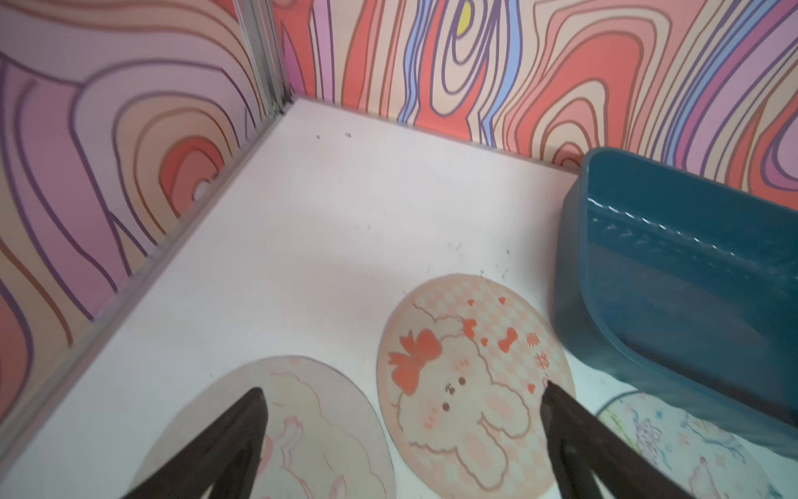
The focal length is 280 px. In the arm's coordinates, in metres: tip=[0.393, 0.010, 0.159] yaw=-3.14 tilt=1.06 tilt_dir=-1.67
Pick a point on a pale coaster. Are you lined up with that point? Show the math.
Pale coaster: pixel (696, 453)
Spot straight below the gripper: (366, 425)
Error right in the image ≈ 0.281 m
Error up in the image ≈ -0.018 m
Image right, in the arm's axes = (cos(yaw), sin(yaw)) = (cos(-3.14), sin(-3.14)) = (-1.000, -0.002)
Image up, in the arm's axes = (-sin(yaw), cos(yaw)) = (0.002, -1.000)
Move = error right × image right + error up × image up = 0.281 × (-1.000, -0.002) + (-0.018) × (0.002, -1.000) = (-0.281, 0.017) m
New position = tip + move = (0.393, 0.010) + (-0.281, 0.017) = (0.112, 0.027) m
Distance to move = √((-0.281)² + 0.017²) = 0.282 m
Lined up (within 0.02 m)? 0.282 ≥ 0.02, so no
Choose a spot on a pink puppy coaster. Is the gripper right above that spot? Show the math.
Pink puppy coaster: pixel (325, 458)
Spot straight below the gripper: (366, 425)
Error right in the image ≈ -0.028 m
Error up in the image ≈ -0.019 m
Image right, in the arm's axes = (cos(yaw), sin(yaw)) = (cos(-3.14), sin(-3.14)) = (-1.000, -0.002)
Image up, in the arm's axes = (-sin(yaw), cos(yaw)) = (0.002, -1.000)
Move = error right × image right + error up × image up = -0.028 × (-1.000, -0.002) + (-0.019) × (0.002, -1.000) = (0.028, 0.019) m
New position = tip + move = (0.393, 0.010) + (0.028, 0.019) = (0.421, 0.029) m
Distance to move = √(0.028² + 0.019²) = 0.034 m
Lined up (within 0.02 m)? 0.034 ≥ 0.02, so no
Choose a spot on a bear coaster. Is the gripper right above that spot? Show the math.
Bear coaster: pixel (472, 356)
Spot straight below the gripper: (366, 425)
Error right in the image ≈ 0.093 m
Error up in the image ≈ 0.051 m
Image right, in the arm's axes = (cos(yaw), sin(yaw)) = (cos(-3.14), sin(-3.14)) = (-1.000, -0.002)
Image up, in the arm's axes = (-sin(yaw), cos(yaw)) = (0.002, -1.000)
Move = error right × image right + error up × image up = 0.093 × (-1.000, -0.002) + 0.051 × (0.002, -1.000) = (-0.093, -0.051) m
New position = tip + move = (0.393, 0.010) + (-0.093, -0.051) = (0.300, -0.041) m
Distance to move = √((-0.093)² + (-0.051)²) = 0.106 m
Lined up (within 0.02 m)? 0.106 ≥ 0.02, so no
